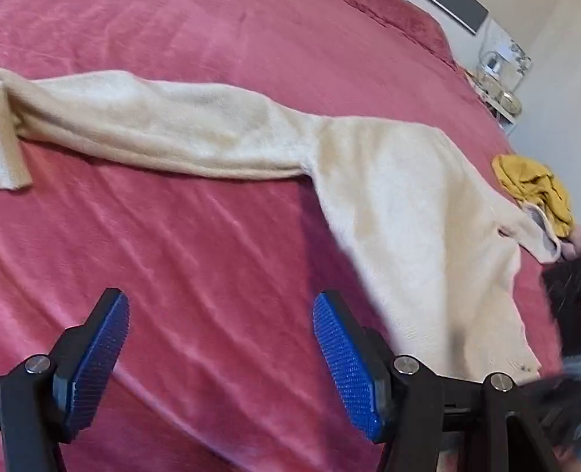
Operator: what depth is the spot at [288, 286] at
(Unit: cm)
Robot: Depth: 27.1 cm.
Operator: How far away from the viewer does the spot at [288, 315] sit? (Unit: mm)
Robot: The spot at [288, 315] sits about 258 mm away.
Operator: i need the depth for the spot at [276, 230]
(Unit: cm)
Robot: About 29.4 cm.
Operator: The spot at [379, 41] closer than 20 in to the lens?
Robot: No
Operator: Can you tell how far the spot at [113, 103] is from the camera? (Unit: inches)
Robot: Looks like 10.3 in.
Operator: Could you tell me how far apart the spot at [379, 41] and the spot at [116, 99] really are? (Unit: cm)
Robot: Best guess: 92.8 cm.
